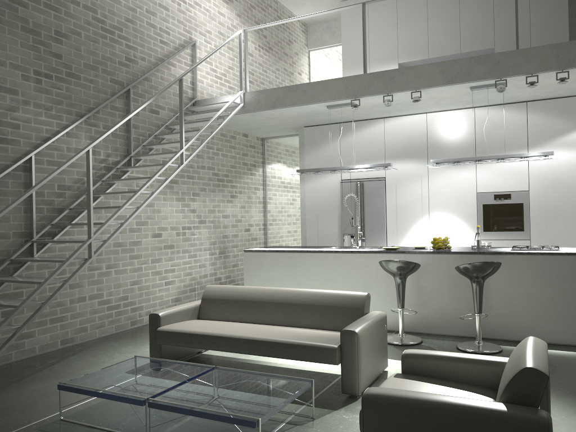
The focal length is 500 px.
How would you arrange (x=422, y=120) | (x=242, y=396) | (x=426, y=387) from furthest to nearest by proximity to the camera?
(x=422, y=120), (x=242, y=396), (x=426, y=387)

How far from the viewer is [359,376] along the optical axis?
12.5 feet

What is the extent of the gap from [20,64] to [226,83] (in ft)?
12.9

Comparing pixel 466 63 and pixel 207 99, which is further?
pixel 207 99

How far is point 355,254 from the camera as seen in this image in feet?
20.5

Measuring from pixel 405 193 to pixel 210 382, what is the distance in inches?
205

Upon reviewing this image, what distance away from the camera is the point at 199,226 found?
793cm

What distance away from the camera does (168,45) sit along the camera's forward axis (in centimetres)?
736

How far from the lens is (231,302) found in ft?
16.6

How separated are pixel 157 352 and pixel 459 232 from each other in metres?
4.85

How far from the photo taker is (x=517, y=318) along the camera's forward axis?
5.43 m

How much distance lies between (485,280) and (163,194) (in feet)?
14.5

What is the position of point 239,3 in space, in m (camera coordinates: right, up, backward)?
(-0.89, 3.90, -9.15)

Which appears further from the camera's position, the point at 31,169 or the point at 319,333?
the point at 31,169

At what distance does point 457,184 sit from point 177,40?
4755mm

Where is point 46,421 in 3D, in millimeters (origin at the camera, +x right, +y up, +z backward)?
(-1718, -1458, -3548)

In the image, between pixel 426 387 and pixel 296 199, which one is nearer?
pixel 426 387

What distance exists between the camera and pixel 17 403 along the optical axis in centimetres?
391

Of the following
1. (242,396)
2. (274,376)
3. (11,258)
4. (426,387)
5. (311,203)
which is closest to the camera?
(426,387)

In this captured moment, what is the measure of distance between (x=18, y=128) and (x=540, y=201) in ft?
21.8

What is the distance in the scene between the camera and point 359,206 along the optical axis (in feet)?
26.8

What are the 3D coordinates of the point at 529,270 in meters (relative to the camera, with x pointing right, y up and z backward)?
(2.60, -0.59, -5.38)

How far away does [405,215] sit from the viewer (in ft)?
25.9
